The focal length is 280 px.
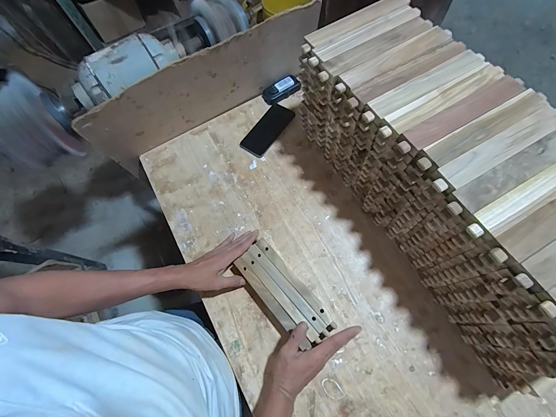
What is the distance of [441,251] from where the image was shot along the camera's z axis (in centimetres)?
45.3

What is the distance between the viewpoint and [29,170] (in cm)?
169.4

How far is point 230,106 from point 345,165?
1.186 feet

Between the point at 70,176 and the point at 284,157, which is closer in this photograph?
the point at 284,157

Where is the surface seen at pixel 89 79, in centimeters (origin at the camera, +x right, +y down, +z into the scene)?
(-51.7, -35.4, 75.5)

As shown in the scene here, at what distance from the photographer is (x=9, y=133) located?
735 millimetres

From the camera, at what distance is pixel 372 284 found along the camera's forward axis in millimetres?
572

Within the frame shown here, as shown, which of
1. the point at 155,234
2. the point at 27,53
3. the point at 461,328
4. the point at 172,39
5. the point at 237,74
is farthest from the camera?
the point at 27,53

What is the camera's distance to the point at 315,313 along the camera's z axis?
52.6 centimetres

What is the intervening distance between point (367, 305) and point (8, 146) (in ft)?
3.317

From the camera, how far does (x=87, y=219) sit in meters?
1.501

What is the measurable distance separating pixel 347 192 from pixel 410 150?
0.769 ft

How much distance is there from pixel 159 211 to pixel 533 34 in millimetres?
2519

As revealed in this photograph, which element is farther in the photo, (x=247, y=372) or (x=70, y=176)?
(x=70, y=176)

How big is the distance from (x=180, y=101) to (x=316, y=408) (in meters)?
0.697

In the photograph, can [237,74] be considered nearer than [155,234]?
Yes

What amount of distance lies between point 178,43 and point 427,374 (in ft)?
3.540

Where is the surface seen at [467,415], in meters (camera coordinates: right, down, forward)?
(0.331, 0.360, 0.479)

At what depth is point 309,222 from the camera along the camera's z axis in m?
0.632

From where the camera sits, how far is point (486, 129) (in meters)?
0.413

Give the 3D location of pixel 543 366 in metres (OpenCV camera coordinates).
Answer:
(0.359, 0.214, 0.372)

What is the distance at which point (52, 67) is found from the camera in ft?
6.241

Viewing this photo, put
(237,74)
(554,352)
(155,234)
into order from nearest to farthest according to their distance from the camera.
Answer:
(554,352), (237,74), (155,234)
